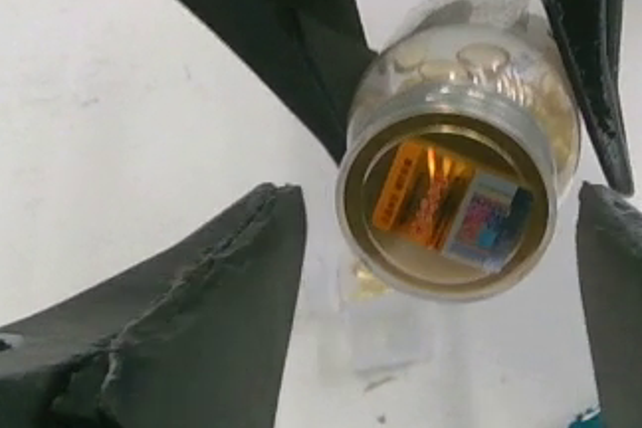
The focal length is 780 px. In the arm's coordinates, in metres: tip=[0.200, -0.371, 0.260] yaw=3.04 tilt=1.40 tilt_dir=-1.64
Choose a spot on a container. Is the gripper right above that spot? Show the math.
Container: at (464, 127)
Going straight down, the gripper lands at: (437, 204)
Gap right in the image ~ 0.008 m
Gap up in the image ~ 0.006 m
Image right, in the arm's axes = (cos(yaw), sin(yaw)) = (cos(3.04), sin(3.04)) = (-0.995, 0.101)
Image up, in the arm's axes = (-sin(yaw), cos(yaw)) = (-0.101, -0.995)
Move = gap right * image right + gap up * image up = 0.008 * (-0.995, 0.101) + 0.006 * (-0.101, -0.995) = (-0.009, -0.005) m
Target = tip + move = (0.200, -0.371) + (-0.009, -0.005) = (0.191, -0.376) m
Length of the move = sqrt((-0.009)**2 + (-0.005)**2) = 0.010 m
Lined up (within 0.02 m)? 0.010 < 0.02, so yes
